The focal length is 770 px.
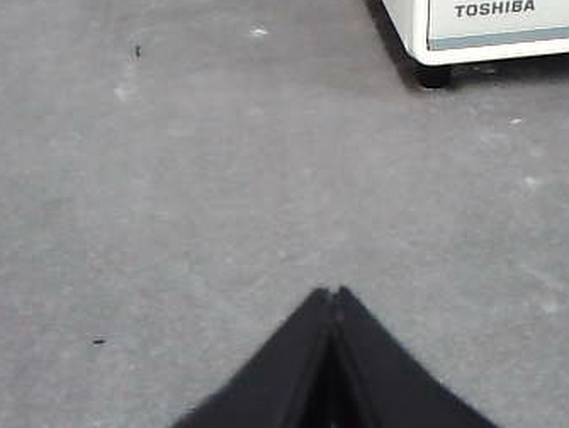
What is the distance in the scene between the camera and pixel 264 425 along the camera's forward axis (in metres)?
0.088

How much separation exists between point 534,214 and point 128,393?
0.180 meters

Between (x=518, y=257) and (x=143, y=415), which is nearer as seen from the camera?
(x=143, y=415)

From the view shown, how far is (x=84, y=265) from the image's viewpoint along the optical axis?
32.3cm

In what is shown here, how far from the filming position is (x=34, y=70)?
0.461 meters

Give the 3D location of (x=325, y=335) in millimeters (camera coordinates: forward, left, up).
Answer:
(111, -6, -17)

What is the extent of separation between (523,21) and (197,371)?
0.237 metres

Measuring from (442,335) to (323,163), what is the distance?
0.119 meters

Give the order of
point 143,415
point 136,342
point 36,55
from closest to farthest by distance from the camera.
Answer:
point 143,415 < point 136,342 < point 36,55

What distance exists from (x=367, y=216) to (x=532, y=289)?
77mm

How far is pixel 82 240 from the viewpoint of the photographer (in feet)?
1.100

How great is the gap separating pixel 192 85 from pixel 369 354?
0.350 m

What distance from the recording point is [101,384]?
275 mm

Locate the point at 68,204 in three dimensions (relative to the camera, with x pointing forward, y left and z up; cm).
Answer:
(35.7, 9.7, 0.5)

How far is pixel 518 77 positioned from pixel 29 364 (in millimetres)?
289

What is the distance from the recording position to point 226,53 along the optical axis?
0.464 meters

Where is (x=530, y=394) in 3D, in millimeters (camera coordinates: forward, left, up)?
(256, -81, -60)

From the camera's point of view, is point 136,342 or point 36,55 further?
point 36,55

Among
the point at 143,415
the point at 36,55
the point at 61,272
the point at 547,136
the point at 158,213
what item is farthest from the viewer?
the point at 36,55

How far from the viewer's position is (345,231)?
0.328 m

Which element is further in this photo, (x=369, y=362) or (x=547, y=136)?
(x=547, y=136)

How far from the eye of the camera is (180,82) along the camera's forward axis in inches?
17.28

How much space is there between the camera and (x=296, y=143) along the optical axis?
15.07 inches
